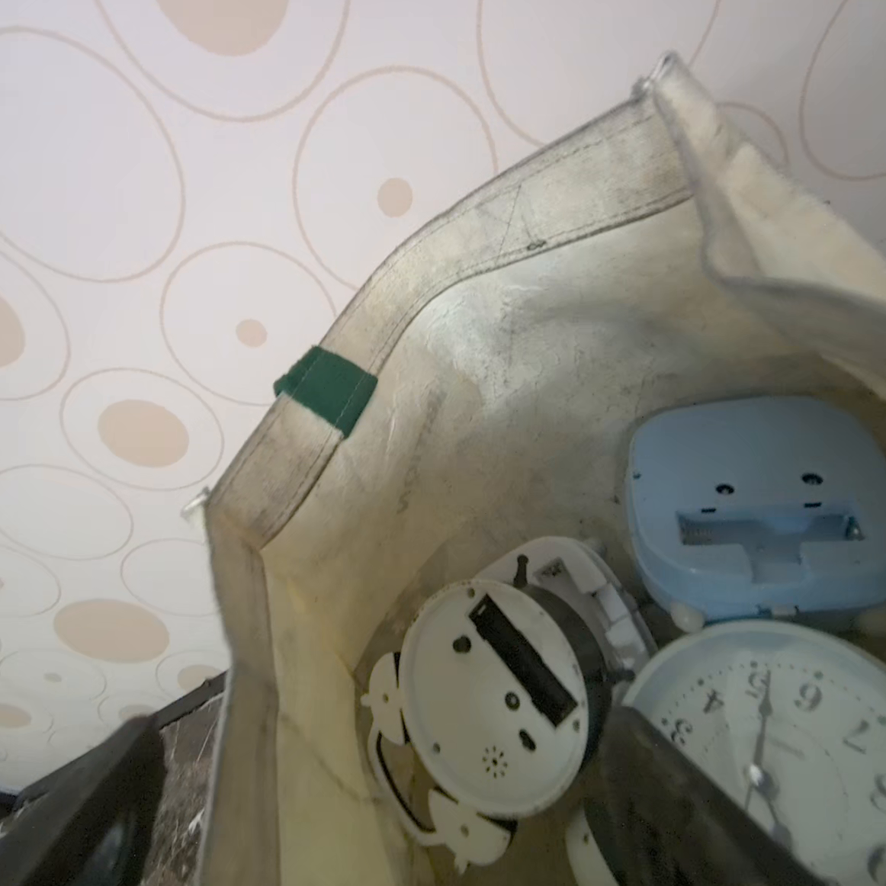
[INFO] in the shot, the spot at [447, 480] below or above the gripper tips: above
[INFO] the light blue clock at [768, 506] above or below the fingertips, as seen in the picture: above
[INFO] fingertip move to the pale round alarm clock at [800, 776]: 13.0 centimetres to the right, then 7.0 centimetres down, then 3.8 centimetres forward
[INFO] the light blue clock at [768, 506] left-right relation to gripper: right
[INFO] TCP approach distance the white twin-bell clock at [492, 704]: 8.7 centimetres
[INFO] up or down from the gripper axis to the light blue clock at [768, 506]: down
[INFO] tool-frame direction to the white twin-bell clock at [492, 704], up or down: down
